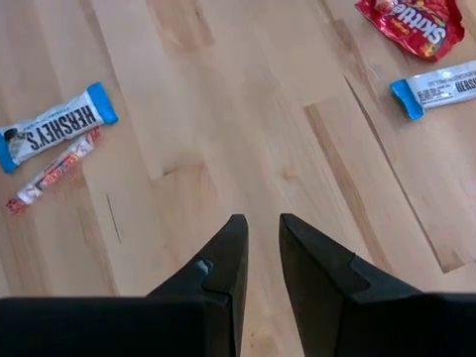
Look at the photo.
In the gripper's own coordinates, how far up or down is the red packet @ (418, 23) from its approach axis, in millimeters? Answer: It's 81 mm up.
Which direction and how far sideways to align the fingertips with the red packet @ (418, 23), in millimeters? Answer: 138 mm to the right, approximately.
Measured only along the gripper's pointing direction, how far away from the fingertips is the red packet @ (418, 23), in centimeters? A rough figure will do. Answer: Around 20 cm forward.
